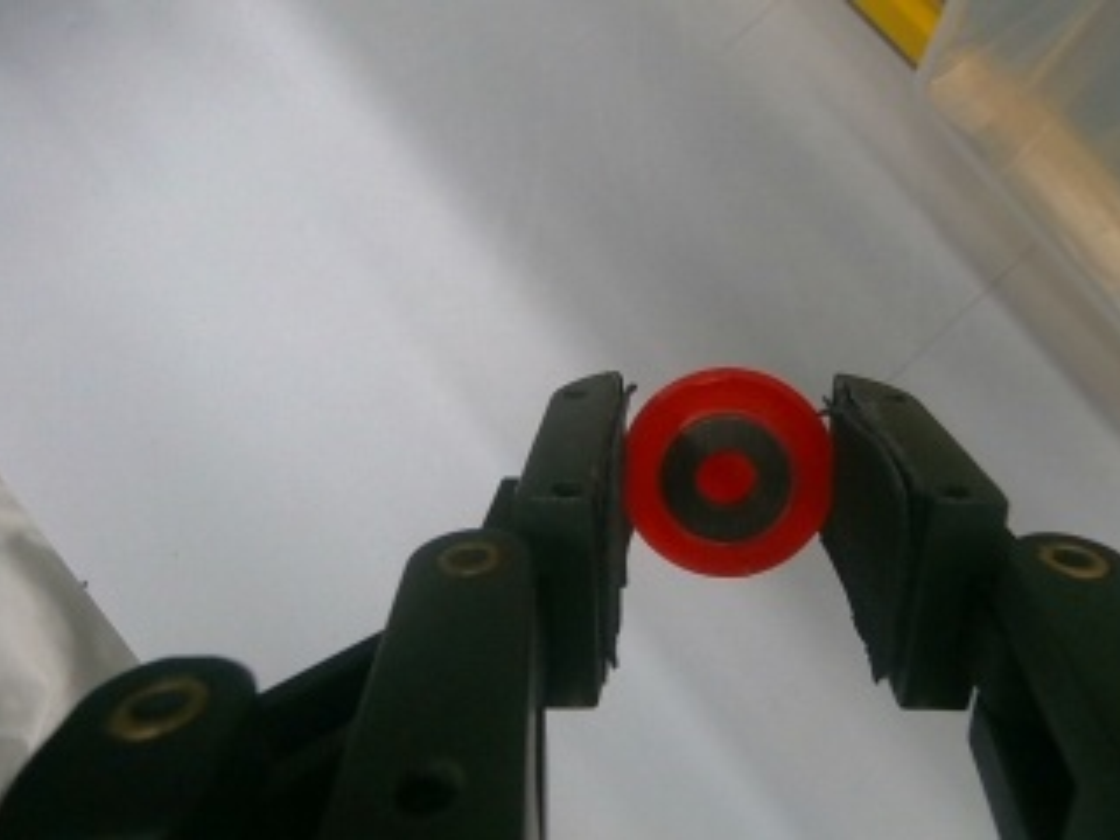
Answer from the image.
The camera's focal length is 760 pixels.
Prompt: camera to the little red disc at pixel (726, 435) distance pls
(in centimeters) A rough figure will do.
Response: 9

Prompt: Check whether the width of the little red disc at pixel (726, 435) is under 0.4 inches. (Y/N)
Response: N

